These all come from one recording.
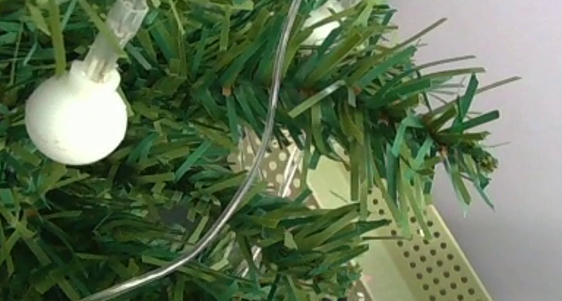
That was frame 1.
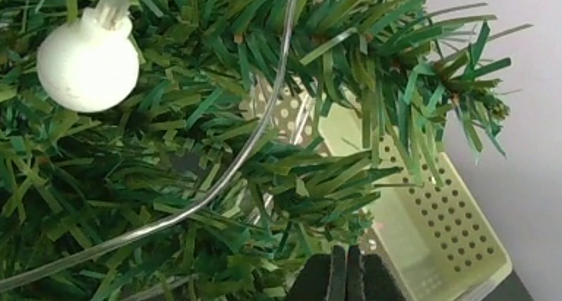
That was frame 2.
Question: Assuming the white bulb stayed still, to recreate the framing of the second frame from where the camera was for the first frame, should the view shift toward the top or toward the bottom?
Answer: Toward the bottom

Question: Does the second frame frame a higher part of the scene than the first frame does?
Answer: No

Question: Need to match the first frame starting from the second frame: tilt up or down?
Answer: Up

